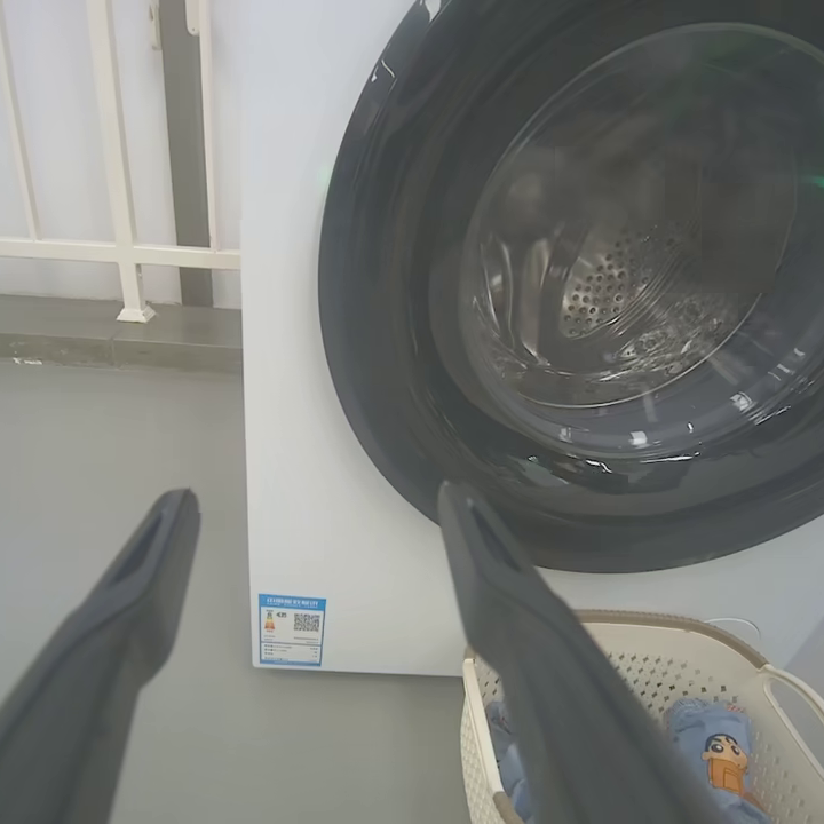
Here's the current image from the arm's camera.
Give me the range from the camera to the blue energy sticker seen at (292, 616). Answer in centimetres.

55.7 centimetres, roughly.

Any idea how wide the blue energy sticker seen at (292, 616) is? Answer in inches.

I'd put it at 2.5 inches.

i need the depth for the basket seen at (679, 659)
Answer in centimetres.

The camera is 55.9 centimetres from the basket seen at (679, 659).

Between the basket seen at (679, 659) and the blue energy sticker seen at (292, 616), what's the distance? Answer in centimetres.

39.2 centimetres

